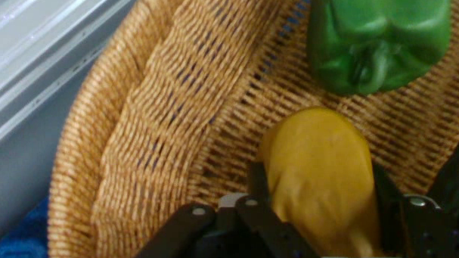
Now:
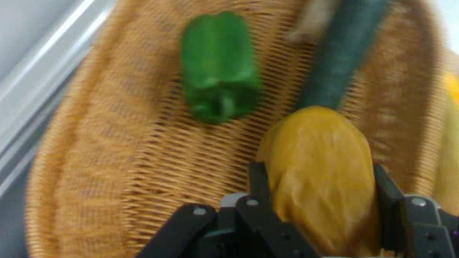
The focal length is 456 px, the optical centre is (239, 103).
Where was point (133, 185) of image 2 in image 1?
[206, 161]
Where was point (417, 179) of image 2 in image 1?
out of view
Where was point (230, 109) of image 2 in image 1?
[381, 76]
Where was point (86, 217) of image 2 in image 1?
[138, 197]
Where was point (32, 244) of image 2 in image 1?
[55, 239]
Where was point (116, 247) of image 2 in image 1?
hidden
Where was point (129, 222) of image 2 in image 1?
hidden
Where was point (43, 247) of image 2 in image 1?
[70, 249]
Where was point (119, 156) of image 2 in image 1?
[195, 114]
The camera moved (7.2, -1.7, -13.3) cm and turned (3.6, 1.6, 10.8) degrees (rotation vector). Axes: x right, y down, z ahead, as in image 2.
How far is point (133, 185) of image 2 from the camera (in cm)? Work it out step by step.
Match in image 1: (206, 161)
Lens distortion: small
Without the rotation = (206, 161) rotated by (-3.6, -1.6, -10.8) degrees = (207, 197)
Shift in x = 207 - 133 = 74 px
Pixels from centre = 207 - 239 = -32 px
Depth = (focal length * move right - pixels from centre * move ahead) / shift = (456 * 7.2 - (-32) * (-13.3)) / 74 = (3283.2 - 425.6) / 74 = 2857.6 / 74 = 38.6 cm
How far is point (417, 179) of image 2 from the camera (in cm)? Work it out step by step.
Match in image 1: out of view, so can't triangulate
Depth ≈ 30.4 cm
